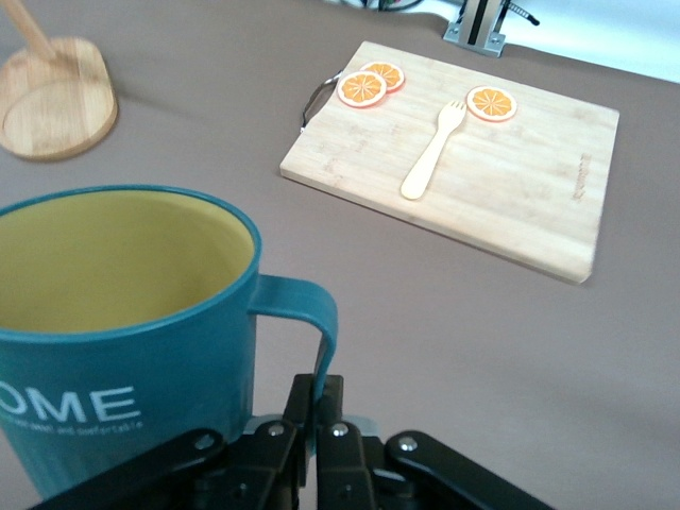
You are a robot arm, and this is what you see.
nearer the camera, the point at (464, 446) or the cup seen at (117, 329) ... The cup seen at (117, 329).
farther target (the point at (579, 394), the point at (653, 272)) ... The point at (653, 272).
the point at (61, 327) distance from lens ... 15.6 centimeters.
